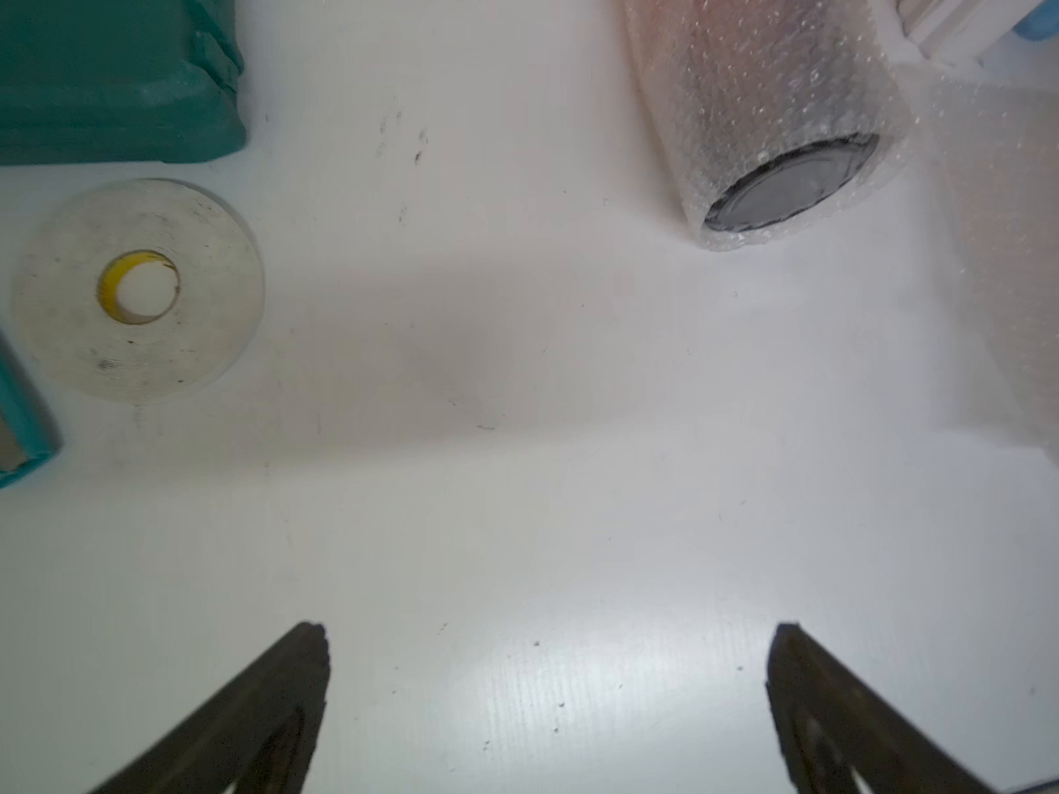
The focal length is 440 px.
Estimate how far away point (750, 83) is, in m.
0.226
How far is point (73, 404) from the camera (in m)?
0.242
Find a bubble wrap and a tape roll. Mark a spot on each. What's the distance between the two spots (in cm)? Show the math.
Bubble wrap: pixel (763, 78), depth ≈ 22.3 cm
Tape roll: pixel (128, 356), depth ≈ 24.4 cm
Offset across the image ≈ 36.4 cm
Depth offset = 24.4 - 22.3 = 2.1 cm
Distance = √(offset across the image² + depth offset²) = √(36.4² + 2.1²) = 36.5 cm
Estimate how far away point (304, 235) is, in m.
0.273
